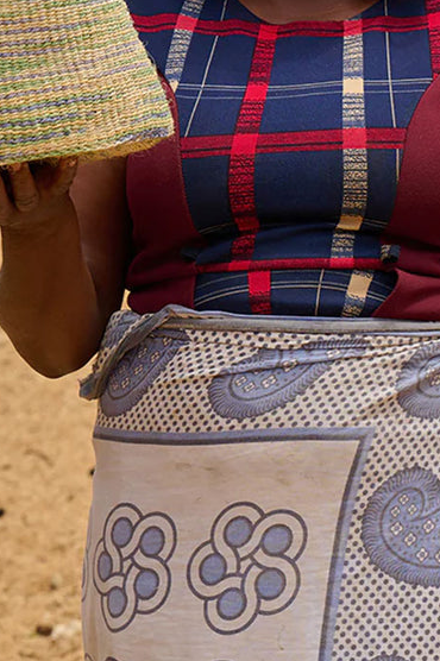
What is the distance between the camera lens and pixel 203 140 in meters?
1.38

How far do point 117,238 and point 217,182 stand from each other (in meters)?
0.19

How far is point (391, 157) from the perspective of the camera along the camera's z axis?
1.35 metres

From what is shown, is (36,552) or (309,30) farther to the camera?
(36,552)

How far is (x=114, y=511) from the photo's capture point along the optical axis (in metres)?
1.44

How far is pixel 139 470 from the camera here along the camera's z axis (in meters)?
1.42

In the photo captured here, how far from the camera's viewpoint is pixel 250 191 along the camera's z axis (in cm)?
136

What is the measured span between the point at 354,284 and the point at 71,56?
346mm

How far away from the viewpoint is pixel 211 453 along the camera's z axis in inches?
53.9

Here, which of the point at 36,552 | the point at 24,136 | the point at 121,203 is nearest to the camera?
the point at 24,136

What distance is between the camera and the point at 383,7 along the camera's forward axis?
144cm

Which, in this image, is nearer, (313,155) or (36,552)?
(313,155)

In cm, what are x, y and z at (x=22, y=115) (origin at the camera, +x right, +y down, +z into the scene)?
(-16, -18, 122)

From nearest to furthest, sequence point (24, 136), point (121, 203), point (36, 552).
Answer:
point (24, 136)
point (121, 203)
point (36, 552)

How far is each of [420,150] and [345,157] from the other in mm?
72

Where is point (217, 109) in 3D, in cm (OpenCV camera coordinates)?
(0, -21, 139)

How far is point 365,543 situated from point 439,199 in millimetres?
327

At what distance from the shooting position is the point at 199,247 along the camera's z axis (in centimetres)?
143

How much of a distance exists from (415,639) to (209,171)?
1.55 feet

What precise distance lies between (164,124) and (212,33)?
0.21 metres

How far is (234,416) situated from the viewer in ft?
4.47

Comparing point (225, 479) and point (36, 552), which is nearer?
point (225, 479)

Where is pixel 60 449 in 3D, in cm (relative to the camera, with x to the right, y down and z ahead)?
(-42, 31, 387)
